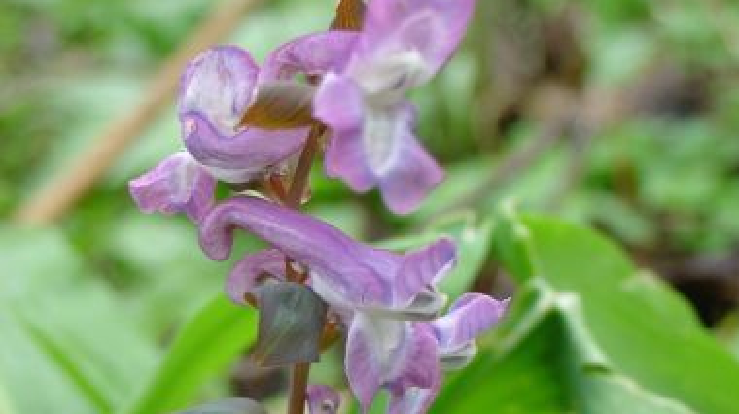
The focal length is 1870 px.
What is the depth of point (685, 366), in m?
0.22
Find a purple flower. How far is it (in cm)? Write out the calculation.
Position in the image: (333, 259)
Edge pixels: (203, 220), (442, 298)
Span in the image = √((442 − 203)² + (298 − 220)²) = 251 px
Physical span ≈ 2.2 cm
Depth = focal length × physical span ÷ span in the image = 1870 × 2.2 ÷ 251 = 16.4 cm
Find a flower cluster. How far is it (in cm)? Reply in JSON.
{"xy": [312, 251], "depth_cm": 16.0}
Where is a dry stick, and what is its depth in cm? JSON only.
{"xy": [244, 2], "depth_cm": 40.7}
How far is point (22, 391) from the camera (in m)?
0.25
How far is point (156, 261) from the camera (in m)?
0.37
